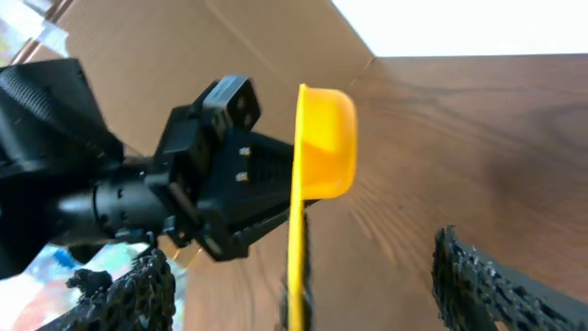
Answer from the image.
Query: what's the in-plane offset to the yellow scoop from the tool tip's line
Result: I'd say 0.016 metres right and 0.023 metres up.
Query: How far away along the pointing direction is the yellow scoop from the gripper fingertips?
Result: Roughly 0.063 metres ahead of the tips.
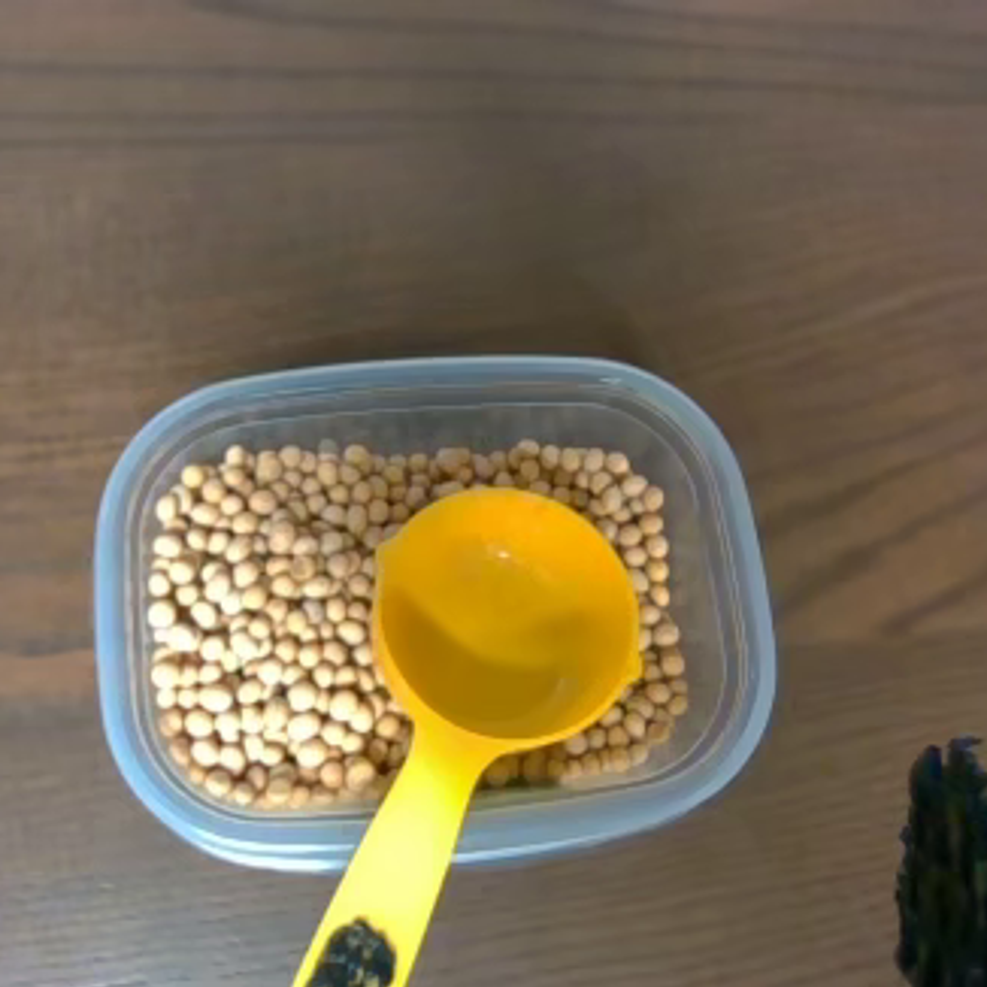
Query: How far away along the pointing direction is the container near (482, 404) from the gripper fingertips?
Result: Roughly 0.177 metres ahead of the tips.
